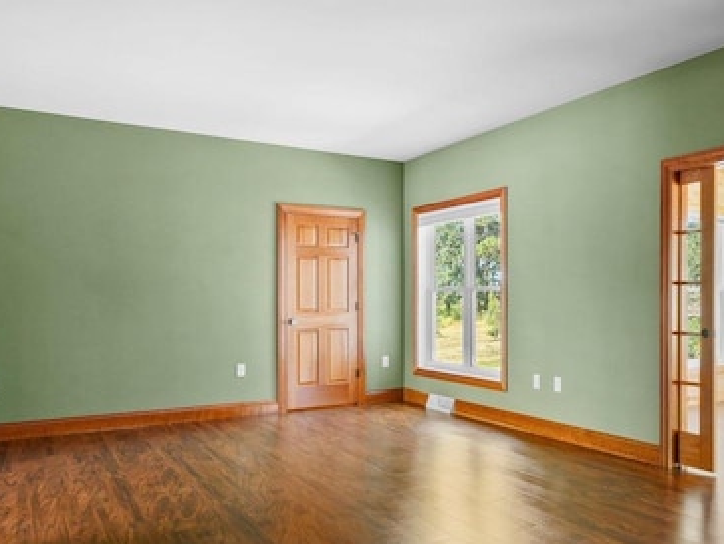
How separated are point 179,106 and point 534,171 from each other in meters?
2.92

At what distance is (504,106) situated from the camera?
17.1 ft

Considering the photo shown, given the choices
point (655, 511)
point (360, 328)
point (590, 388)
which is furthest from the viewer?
point (360, 328)

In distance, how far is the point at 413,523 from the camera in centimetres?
319

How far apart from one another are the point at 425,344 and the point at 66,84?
397 centimetres

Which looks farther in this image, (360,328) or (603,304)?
(360,328)

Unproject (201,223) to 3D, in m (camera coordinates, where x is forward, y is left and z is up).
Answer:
(6.32, 1.45, 0.44)

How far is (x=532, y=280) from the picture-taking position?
213 inches

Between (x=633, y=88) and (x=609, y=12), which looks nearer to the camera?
(x=609, y=12)

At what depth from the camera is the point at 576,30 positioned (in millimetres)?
3720

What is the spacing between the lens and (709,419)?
3848 mm

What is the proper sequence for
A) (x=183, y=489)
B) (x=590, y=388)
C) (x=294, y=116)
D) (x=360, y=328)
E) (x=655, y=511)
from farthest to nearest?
(x=360, y=328), (x=294, y=116), (x=590, y=388), (x=183, y=489), (x=655, y=511)

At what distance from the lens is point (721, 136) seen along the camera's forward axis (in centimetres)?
385

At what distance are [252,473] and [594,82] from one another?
11.8ft

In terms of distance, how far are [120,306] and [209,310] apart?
75 centimetres

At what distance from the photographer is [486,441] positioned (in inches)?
197

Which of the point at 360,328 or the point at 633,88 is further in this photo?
the point at 360,328

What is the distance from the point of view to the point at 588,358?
4.77 meters

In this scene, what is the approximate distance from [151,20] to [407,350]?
14.0 feet

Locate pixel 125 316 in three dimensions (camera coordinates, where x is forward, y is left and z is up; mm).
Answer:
(5985, 2017, -403)

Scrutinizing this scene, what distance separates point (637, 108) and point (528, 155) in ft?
3.85

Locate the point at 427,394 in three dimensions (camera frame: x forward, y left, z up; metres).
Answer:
(6.77, -0.70, -1.29)

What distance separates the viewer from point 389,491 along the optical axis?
147 inches
